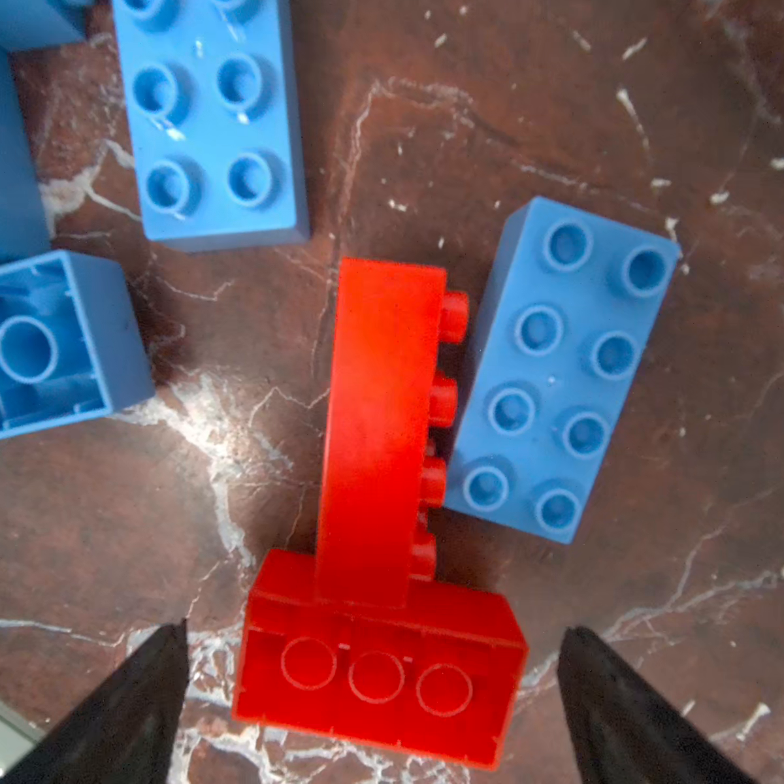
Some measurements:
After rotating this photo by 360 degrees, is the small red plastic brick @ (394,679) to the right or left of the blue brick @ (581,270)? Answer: left
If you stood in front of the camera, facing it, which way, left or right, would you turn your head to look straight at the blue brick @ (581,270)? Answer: left
